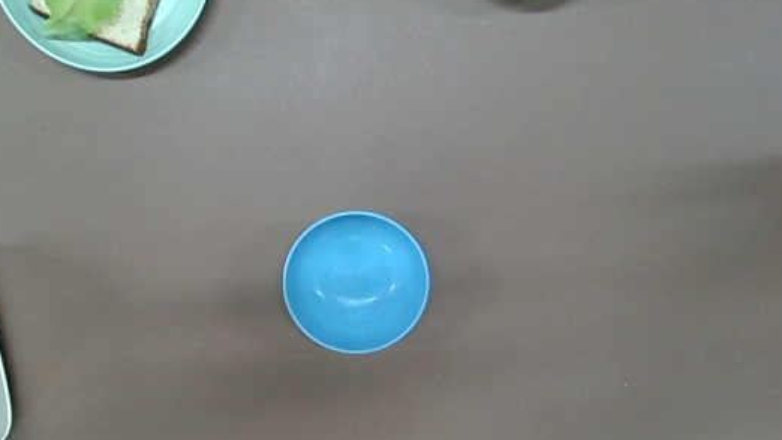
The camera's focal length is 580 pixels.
**Question:** In the real world, how wide is the blue bowl, in centimetres?
**Answer:** Something like 13.6cm.

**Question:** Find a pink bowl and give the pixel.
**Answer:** This image doesn't seem to have a pink bowl in it.

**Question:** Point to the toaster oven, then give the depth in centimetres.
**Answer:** There isn't a toaster oven in this view.

